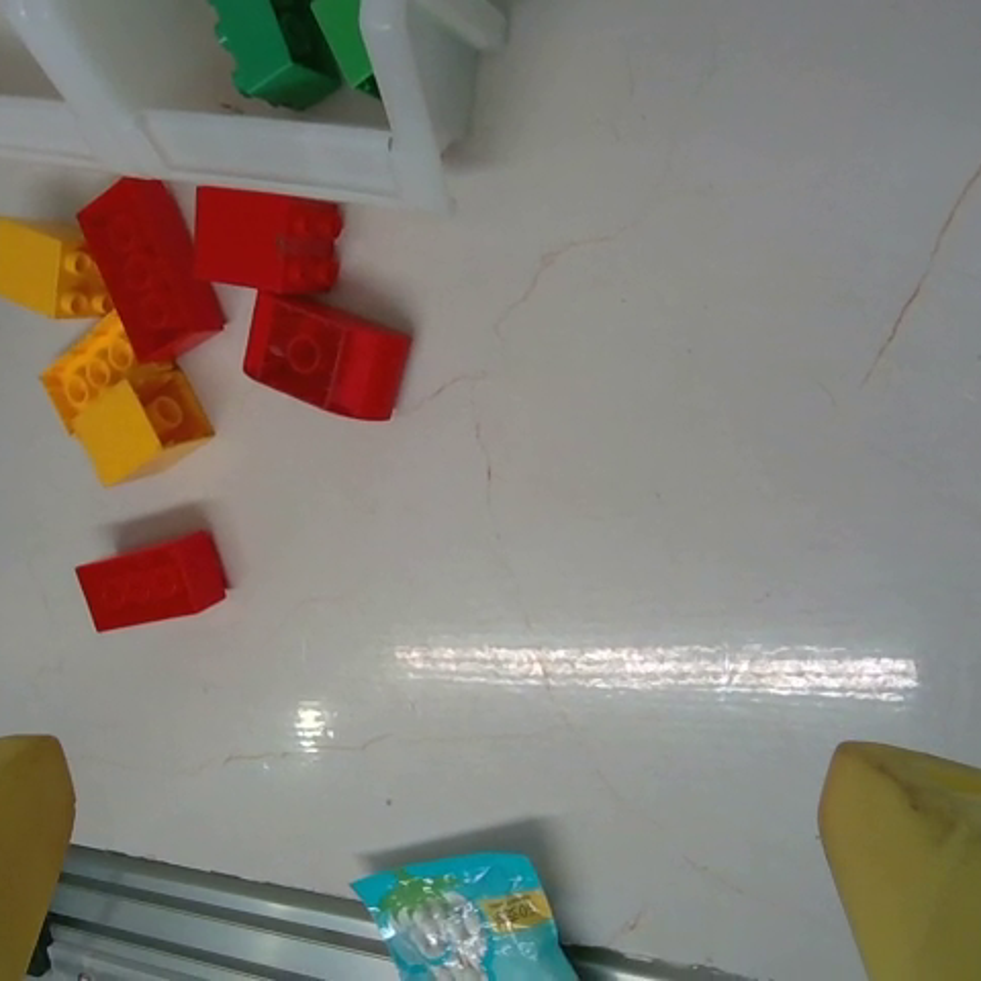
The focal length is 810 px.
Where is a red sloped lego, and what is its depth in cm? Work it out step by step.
Pixel: (137, 236)
Endpoints: (113, 184), (188, 350)
Apparent span = sqrt((188 - 113)**2 + (350 - 184)**2) = 182 px
Physical span ~ 6.7 cm
Distance from the camera = focal length * physical span / apparent span = 810 * 6.7 / 182 = 29.8 cm
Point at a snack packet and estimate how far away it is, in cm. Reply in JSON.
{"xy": [469, 918], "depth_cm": 32.0}
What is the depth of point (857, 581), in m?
0.24
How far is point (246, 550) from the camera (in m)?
0.34
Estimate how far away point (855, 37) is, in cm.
21.4
